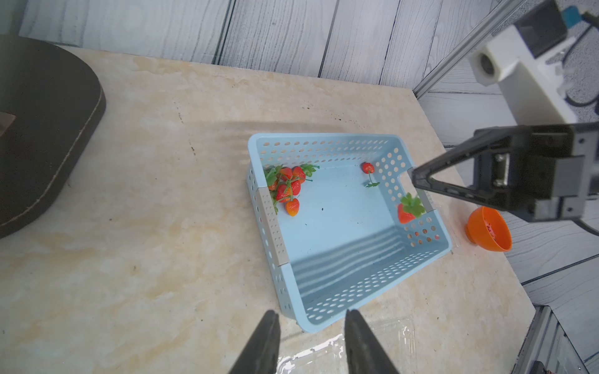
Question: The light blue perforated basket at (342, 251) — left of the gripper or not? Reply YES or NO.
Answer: NO

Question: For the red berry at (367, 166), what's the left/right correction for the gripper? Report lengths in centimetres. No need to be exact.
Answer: 12 centimetres to the right

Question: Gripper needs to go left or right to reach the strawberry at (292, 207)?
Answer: Left

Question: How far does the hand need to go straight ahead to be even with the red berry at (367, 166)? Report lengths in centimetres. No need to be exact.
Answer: 33 centimetres

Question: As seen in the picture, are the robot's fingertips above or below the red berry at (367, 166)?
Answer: Below

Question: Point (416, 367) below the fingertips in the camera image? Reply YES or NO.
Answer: YES

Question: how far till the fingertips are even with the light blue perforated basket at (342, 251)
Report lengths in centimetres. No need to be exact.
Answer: 20 centimetres

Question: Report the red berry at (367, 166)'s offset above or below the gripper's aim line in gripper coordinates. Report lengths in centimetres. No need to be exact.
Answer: 5 centimetres down

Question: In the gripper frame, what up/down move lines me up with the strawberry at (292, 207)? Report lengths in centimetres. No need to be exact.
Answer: 6 centimetres down

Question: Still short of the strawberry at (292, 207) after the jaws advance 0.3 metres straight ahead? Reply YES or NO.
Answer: NO

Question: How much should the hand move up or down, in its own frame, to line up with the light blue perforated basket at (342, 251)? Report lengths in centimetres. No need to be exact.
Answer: 14 centimetres down

